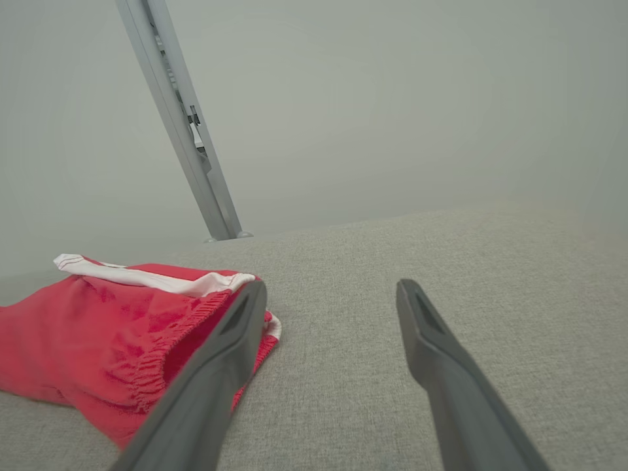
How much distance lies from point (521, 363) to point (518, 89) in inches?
21.75

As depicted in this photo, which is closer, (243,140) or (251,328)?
(251,328)

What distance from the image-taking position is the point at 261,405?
0.18m

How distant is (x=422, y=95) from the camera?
1.885 ft

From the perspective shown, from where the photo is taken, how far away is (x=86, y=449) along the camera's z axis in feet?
0.56

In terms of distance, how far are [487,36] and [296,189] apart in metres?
0.41

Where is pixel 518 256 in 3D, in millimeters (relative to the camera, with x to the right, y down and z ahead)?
(175, 18, 269)

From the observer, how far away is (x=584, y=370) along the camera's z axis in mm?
163

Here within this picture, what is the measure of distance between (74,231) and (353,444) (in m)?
0.82

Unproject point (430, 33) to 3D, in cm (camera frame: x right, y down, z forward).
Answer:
(18.7, -32.3, 53.2)

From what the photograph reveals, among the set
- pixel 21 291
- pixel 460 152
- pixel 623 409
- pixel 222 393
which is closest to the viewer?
pixel 222 393

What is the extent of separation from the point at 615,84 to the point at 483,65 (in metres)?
0.23

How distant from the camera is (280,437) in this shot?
0.16 meters

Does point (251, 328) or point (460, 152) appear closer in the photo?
point (251, 328)

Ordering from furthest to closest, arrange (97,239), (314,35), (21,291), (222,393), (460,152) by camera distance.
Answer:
(97,239) → (460,152) → (314,35) → (21,291) → (222,393)

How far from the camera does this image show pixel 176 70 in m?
0.58

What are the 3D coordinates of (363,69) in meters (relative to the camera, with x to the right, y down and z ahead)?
(0.082, -0.278, 0.562)

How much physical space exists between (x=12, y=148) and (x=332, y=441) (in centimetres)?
83.2

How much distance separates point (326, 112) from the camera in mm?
598

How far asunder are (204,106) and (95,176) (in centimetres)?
27.6

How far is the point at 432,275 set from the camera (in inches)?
10.37

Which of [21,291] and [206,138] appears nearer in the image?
[21,291]

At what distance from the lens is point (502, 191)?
0.64 metres
